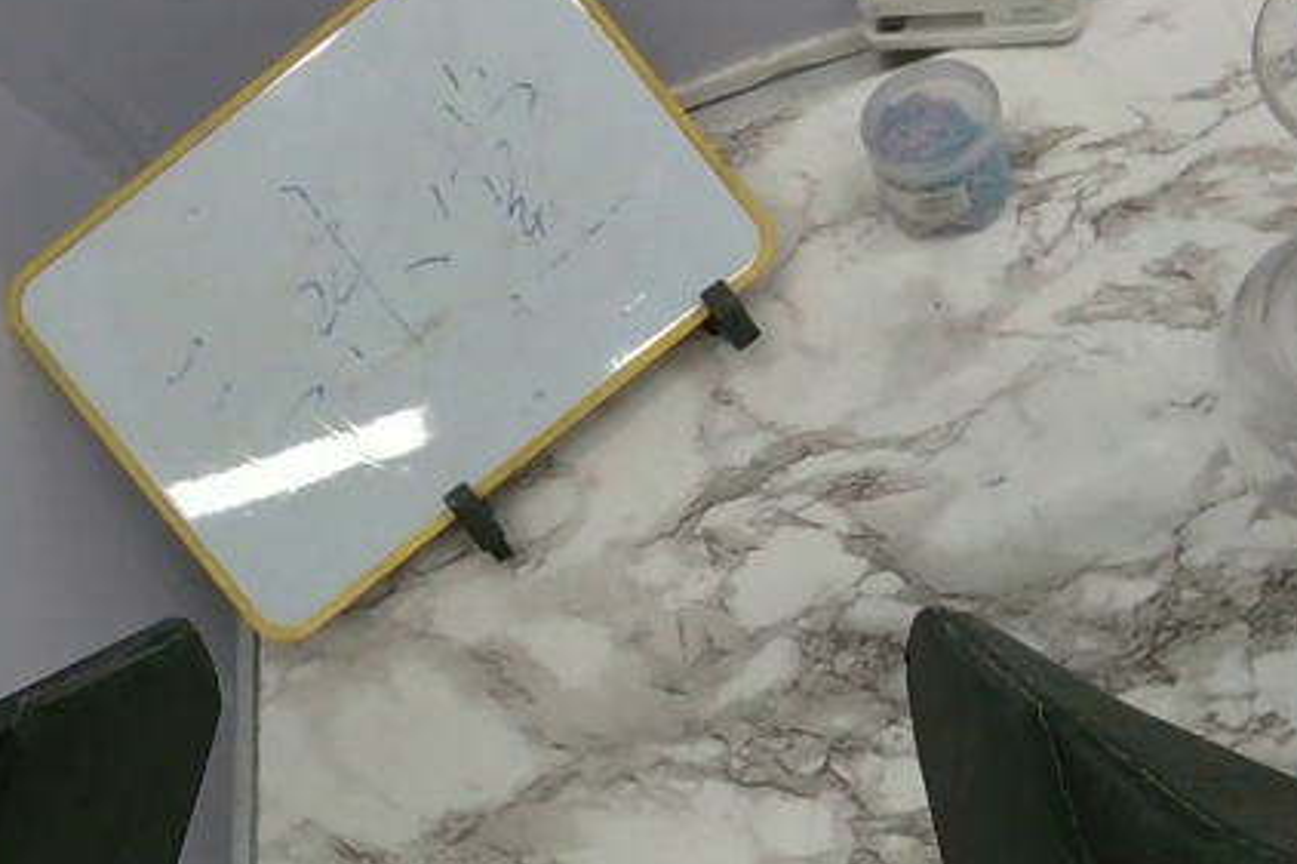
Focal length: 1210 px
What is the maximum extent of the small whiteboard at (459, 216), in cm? around 29.8 cm
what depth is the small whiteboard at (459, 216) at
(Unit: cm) around 54.6 cm
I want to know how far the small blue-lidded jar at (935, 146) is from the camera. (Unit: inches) around 19.9 in
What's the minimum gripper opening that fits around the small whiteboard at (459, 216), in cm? around 21.1 cm
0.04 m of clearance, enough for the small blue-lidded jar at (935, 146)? no
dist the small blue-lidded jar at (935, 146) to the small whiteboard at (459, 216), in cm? around 21.1 cm
